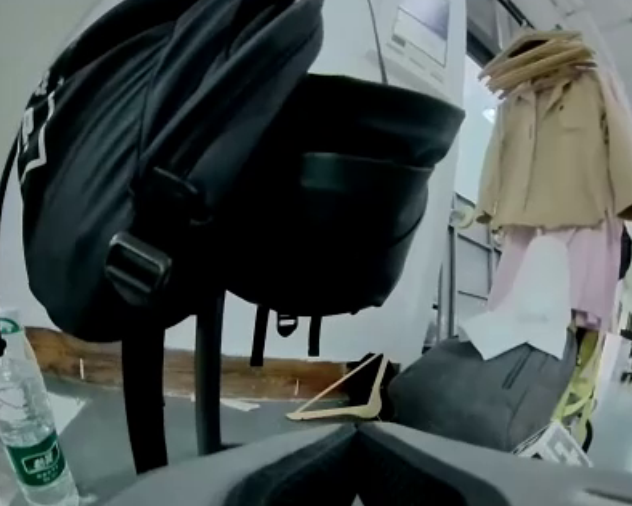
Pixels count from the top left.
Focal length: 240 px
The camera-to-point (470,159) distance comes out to 139 cm.
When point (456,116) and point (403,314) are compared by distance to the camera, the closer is point (456,116).
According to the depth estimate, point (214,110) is 11 cm from the camera.
